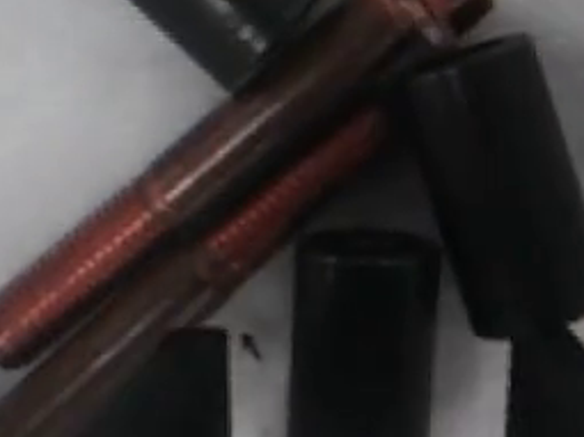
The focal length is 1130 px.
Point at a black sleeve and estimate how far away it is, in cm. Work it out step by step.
Position in the image: (362, 374)
Endpoints: (290, 381), (432, 388)
Size in pixels = √((432 − 290)² + (388 − 381)²) = 142 px
Real size ≈ 1.7 cm
Distance = focal length × real size / size in pixels = 1130 × 1.7 / 142 = 13.5 cm
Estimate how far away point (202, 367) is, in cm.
10.4
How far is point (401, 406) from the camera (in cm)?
13.2
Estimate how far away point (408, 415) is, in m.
0.13
